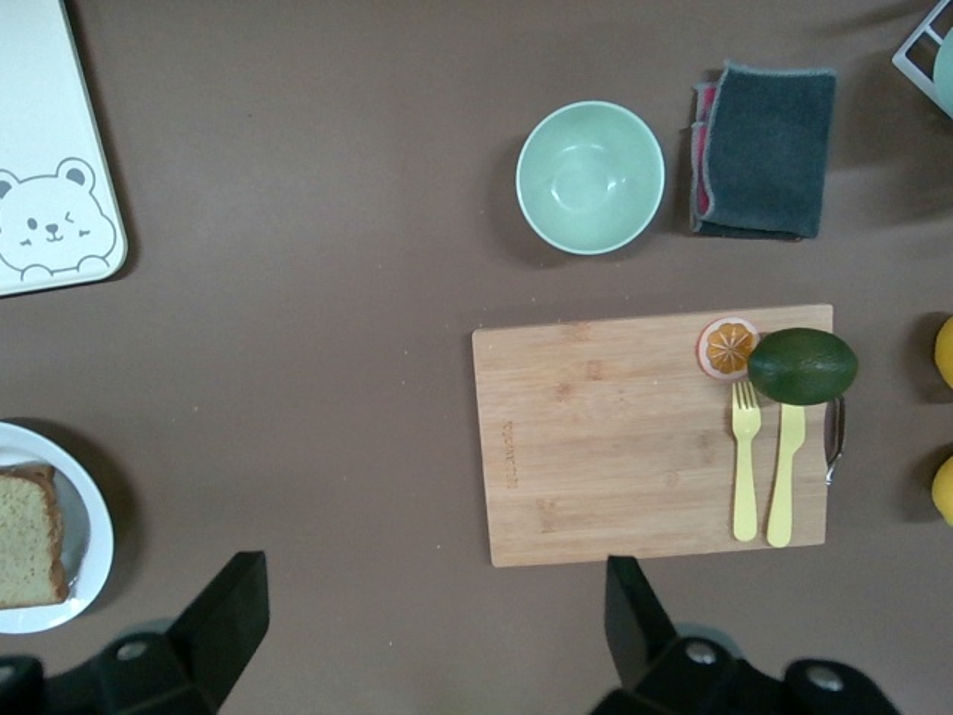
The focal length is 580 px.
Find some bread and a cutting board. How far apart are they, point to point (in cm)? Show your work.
Bread: at (32, 522), depth ≈ 54.1 cm
Cutting board: at (606, 443), depth ≈ 55.0 cm
Difference across the image ≈ 55.1 cm
Depth difference = 55.0 − 54.1 = 0.9 cm
Straight-line distance = √(difference across the image² + depth difference²) = √(55.1² + 0.9²) = 55.1 cm
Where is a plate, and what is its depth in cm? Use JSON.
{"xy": [87, 528], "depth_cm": 58.6}
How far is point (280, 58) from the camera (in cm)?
50.7
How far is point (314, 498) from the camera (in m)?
0.582
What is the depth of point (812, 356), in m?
0.472
